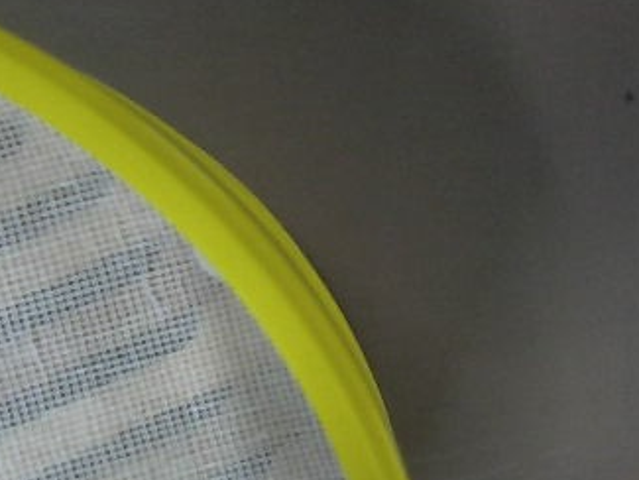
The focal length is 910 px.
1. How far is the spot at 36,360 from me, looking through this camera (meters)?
About 0.158 meters.
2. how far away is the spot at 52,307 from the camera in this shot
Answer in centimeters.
Its depth is about 15.7 centimeters.
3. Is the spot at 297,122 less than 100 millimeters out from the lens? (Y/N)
N.
